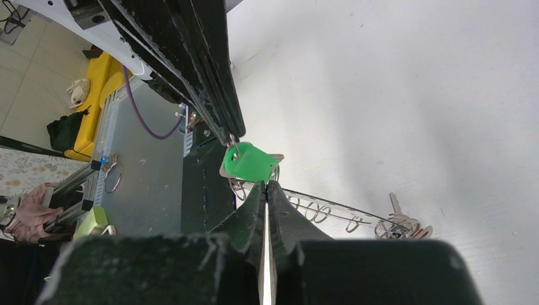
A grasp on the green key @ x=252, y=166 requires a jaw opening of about 2.1 cm.
